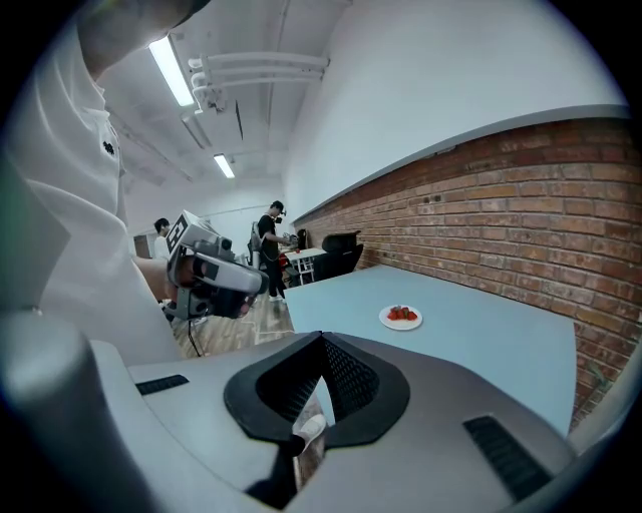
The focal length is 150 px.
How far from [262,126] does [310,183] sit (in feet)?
5.055

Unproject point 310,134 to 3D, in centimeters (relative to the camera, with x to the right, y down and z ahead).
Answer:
(-16.8, -157.4, 166.5)

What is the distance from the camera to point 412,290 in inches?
26.42

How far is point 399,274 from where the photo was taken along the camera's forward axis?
902mm

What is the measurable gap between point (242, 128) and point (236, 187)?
2.319m

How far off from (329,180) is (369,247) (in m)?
0.809

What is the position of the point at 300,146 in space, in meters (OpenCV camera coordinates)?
(-0.370, -1.760, 2.129)

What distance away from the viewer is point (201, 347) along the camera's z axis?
1326 mm

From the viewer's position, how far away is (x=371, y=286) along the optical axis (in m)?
0.809

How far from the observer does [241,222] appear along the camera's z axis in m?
4.163

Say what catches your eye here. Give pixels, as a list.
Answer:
- table (492,336)

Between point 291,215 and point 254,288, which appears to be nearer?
point 254,288

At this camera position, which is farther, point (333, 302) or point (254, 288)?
point (333, 302)

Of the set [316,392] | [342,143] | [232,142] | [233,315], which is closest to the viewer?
[233,315]

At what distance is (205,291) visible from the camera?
7.31 inches

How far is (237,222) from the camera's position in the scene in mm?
4132

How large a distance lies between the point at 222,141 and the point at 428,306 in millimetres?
3756

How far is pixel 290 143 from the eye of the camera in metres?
2.714
